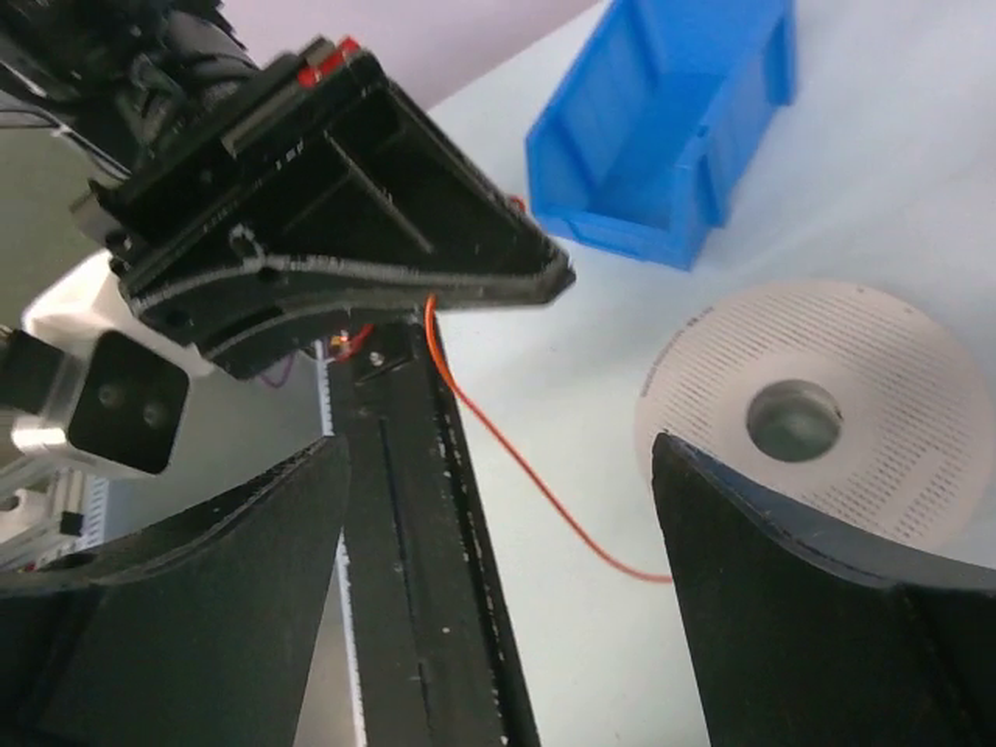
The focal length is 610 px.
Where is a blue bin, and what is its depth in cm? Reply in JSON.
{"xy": [645, 139], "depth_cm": 59.5}
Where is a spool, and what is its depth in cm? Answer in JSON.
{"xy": [820, 388], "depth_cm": 37.6}
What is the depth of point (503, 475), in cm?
52.2
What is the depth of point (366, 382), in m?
0.629
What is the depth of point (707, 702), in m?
0.111
